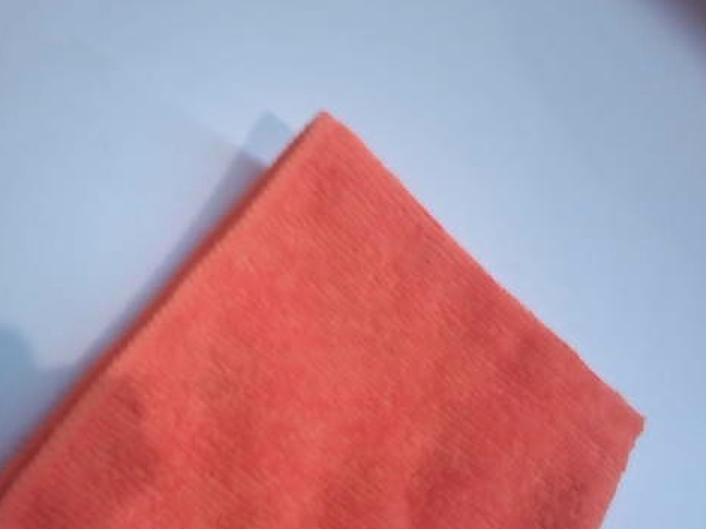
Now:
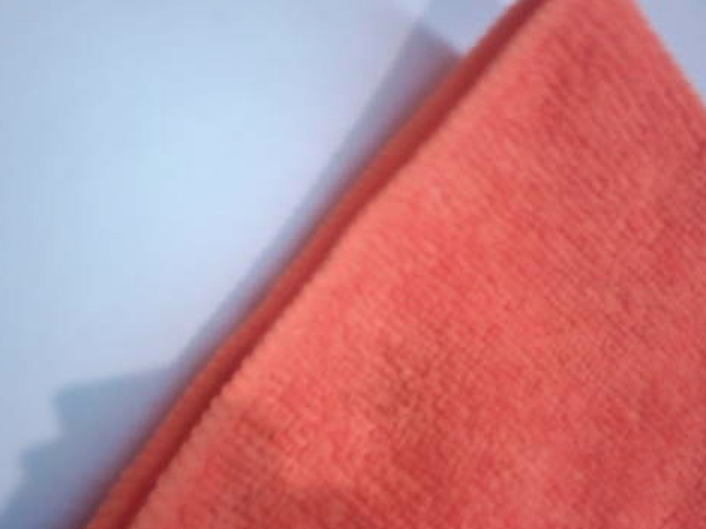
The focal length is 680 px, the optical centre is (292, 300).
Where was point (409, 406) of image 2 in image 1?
[229, 392]
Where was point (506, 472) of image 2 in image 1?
[293, 436]
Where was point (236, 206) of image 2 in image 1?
[117, 267]
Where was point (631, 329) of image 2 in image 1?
[381, 345]
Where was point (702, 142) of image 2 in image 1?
[418, 225]
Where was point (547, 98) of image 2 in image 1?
[311, 199]
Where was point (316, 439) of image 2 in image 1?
[164, 411]
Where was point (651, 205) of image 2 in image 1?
[389, 265]
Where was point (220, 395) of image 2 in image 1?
[97, 379]
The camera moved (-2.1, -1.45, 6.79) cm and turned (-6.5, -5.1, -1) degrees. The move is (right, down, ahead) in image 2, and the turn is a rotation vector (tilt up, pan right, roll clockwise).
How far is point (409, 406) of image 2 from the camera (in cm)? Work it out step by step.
Same point in image 1: (229, 392)
Lens distortion: small
With the camera's turn undone = (229, 392) rotated by (6.5, 5.1, 1) degrees = (289, 313)
Parallax in x = 289 - 409 = -120 px
Pixels from centre = 289 - 292 = -3 px
Depth = (focal length * move right - pixels from centre * move ahead) / parallax = (680 * (-2.1) - (-3) * 6.79) / (-120) = (-1428 - (-20.37)) / (-120) = -1407.63 / (-120) = 11.7 cm
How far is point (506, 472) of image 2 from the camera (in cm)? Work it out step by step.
Same point in image 1: (293, 436)
Lens distortion: small
With the camera's turn undone = (293, 436) rotated by (6.5, 5.1, 1) degrees = (352, 358)
Parallax in x = 352 - 506 = -154 px
Pixels from centre = 352 - 292 = 60 px
Depth = (focal length * move right - pixels from centre * move ahead) / parallax = (680 * (-2.1) - 60 * 6.79) / (-154) = (-1428 - 407.4) / (-154) = -1835.4 / (-154) = 11.9 cm
